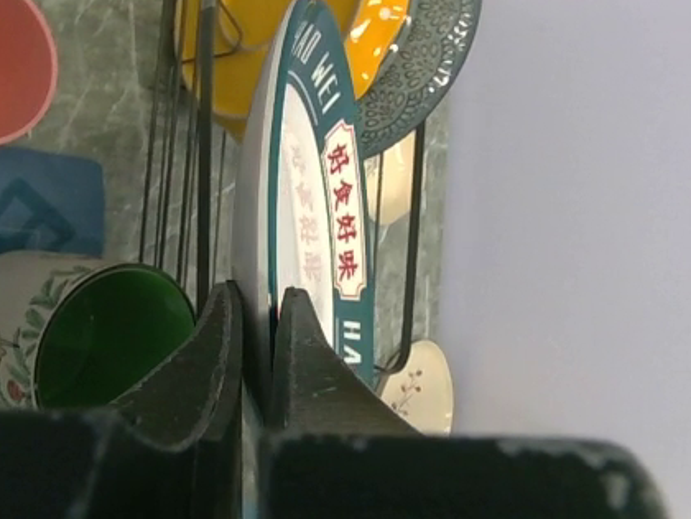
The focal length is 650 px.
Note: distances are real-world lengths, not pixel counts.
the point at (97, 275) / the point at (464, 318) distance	67 cm
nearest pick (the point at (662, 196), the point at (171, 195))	The point at (171, 195)
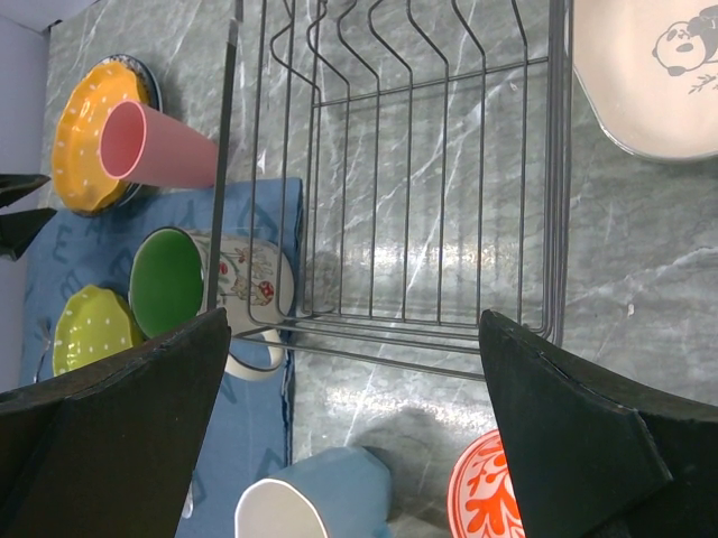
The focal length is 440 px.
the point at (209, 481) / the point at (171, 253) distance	26 cm
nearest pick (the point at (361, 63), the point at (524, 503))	The point at (524, 503)
